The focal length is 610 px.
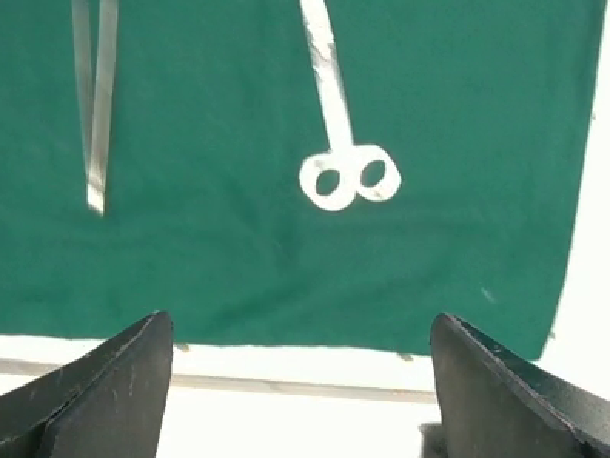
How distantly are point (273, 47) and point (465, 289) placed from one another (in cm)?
18.2

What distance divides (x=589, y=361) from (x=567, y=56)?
188 mm

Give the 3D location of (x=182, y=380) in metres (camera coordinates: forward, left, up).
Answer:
(0.413, 0.084, -0.104)

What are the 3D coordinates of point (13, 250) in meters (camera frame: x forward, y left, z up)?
(0.394, 0.190, -0.014)

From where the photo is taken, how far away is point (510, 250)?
1.179 feet

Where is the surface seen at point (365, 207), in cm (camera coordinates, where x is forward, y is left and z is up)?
(36.1, -3.6, 1.3)

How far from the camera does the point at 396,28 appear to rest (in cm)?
33.0

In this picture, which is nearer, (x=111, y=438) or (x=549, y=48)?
(x=111, y=438)

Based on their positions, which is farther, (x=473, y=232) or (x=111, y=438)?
(x=473, y=232)

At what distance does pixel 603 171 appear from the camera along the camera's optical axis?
0.34 meters

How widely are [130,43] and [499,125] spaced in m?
0.21

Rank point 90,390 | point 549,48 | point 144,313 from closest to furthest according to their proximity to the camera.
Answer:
point 90,390 < point 549,48 < point 144,313

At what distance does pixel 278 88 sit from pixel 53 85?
0.13 meters

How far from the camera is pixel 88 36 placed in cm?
34.8

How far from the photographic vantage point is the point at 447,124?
343 millimetres

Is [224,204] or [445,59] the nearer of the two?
[445,59]

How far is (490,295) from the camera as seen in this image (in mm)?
369

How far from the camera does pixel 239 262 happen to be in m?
0.38

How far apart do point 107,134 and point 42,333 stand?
5.87 inches

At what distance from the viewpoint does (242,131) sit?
0.36 meters

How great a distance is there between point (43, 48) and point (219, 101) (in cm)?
10.6

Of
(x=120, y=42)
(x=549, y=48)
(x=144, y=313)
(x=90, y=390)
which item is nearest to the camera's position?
(x=90, y=390)

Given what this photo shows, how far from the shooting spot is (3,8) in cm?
34.8
